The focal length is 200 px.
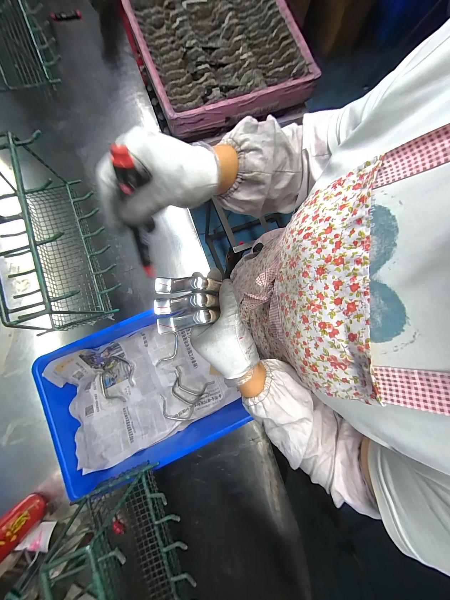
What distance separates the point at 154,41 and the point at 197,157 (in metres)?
0.933

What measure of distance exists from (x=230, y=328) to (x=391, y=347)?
0.145 meters

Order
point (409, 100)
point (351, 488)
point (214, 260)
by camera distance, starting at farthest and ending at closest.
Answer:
point (214, 260) → point (351, 488) → point (409, 100)

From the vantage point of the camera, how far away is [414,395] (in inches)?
5.32

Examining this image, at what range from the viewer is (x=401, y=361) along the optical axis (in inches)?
5.55

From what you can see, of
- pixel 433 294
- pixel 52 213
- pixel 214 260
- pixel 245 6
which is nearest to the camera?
pixel 433 294

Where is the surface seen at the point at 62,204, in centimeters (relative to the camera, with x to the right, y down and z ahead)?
(-38.3, -22.3, 46.5)

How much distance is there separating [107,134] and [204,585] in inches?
62.58

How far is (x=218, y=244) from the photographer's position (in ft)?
4.409

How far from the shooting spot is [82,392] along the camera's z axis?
55.5 cm

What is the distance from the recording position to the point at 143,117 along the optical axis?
836 mm

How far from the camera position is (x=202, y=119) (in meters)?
0.645

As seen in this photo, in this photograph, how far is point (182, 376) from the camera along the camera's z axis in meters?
0.613

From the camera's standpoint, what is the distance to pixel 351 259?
16.4cm

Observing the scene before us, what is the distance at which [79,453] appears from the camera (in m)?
0.489

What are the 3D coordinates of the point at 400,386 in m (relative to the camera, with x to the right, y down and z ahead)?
(0.125, 0.062, 0.141)

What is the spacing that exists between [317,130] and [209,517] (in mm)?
993

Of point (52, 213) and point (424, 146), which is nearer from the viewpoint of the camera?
point (424, 146)

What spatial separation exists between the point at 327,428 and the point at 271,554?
752 mm

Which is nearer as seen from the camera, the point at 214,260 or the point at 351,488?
the point at 351,488

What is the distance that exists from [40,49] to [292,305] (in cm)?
88.4

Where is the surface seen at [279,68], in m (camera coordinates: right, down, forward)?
(0.186, -0.791, 0.676)

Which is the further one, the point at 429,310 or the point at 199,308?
the point at 199,308
